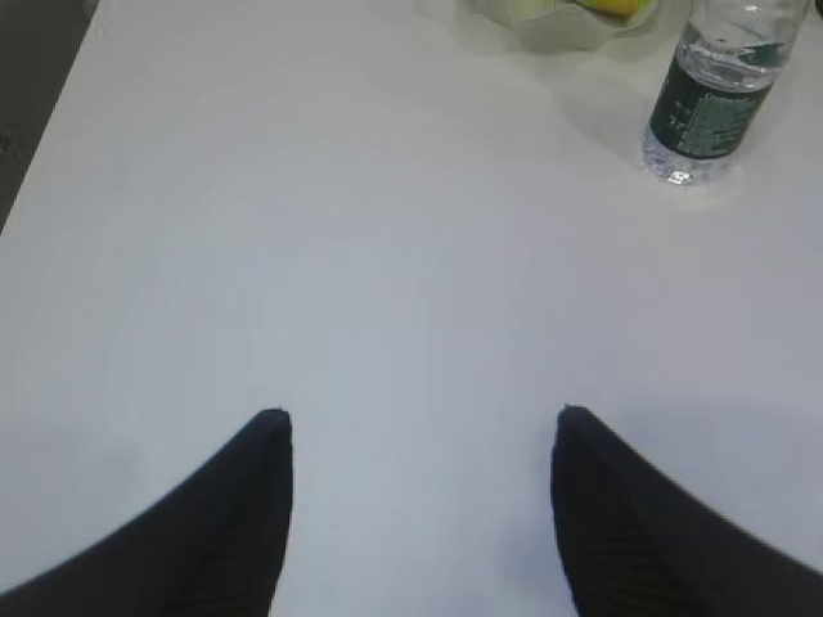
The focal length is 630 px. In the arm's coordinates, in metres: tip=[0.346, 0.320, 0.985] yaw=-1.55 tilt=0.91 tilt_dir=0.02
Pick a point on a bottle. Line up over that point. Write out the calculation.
Bottle: pixel (736, 44)
Spot straight below the gripper: (417, 588)
Gap right in the image ≈ 0.171 m
Gap up in the image ≈ 0.257 m
Image right, in the arm's axes = (cos(yaw), sin(yaw)) = (cos(-1.55), sin(-1.55)) = (0.021, -1.000)
Image up, in the arm's axes = (-sin(yaw), cos(yaw)) = (1.000, 0.021)
Move = gap right × image right + gap up × image up = 0.171 × (0.021, -1.000) + 0.257 × (1.000, 0.021) = (0.261, -0.166) m
Goal = tip + move = (0.346, 0.320) + (0.261, -0.166) = (0.607, 0.154) m
Distance to move = √(0.261² + (-0.166)²) = 0.309 m
Lined up before moving (within 0.02 m)? 0.309 ≥ 0.02, so no
